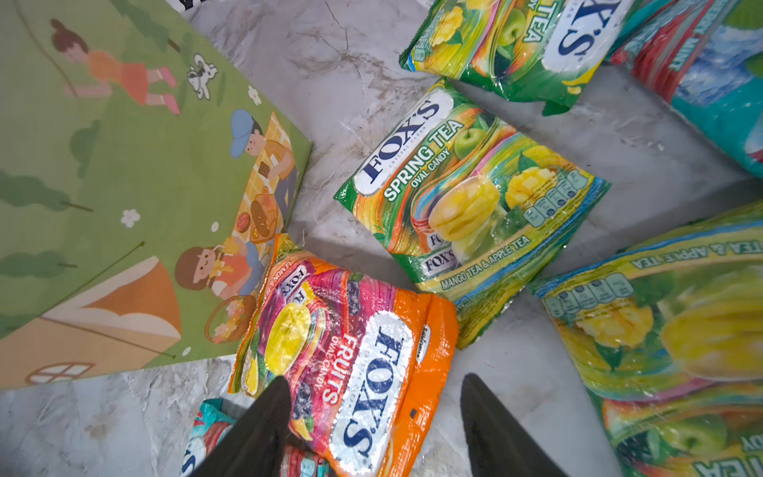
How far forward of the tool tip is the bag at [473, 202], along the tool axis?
0.113 m
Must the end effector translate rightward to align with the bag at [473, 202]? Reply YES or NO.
YES
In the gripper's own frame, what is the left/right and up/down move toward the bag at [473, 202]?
right: 0.066 m; up: 0.025 m
